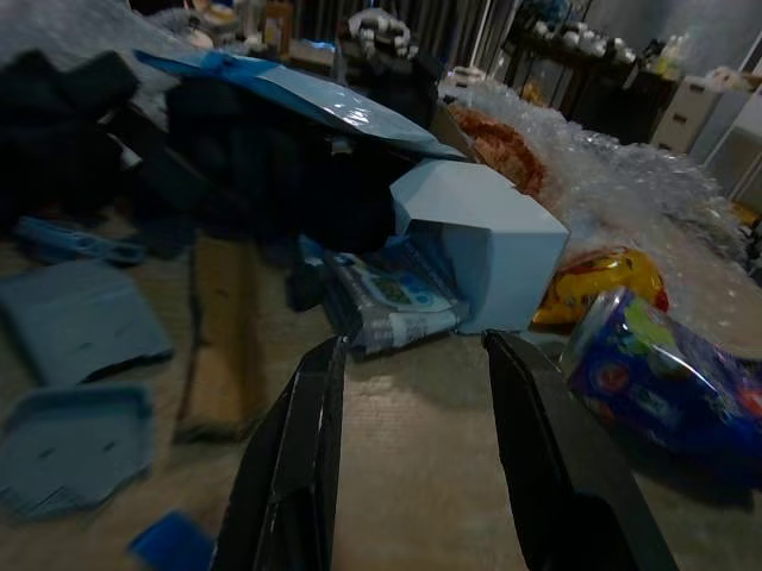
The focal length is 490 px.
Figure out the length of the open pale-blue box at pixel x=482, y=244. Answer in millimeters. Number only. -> 107
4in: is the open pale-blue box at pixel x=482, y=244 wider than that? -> No.
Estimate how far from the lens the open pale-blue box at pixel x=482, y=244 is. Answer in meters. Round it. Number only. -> 0.24
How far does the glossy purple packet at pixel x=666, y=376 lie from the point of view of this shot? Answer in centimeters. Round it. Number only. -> 20
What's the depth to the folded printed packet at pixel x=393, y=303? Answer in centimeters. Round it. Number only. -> 25
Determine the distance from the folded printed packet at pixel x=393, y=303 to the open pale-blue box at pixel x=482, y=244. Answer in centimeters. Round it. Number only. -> 5
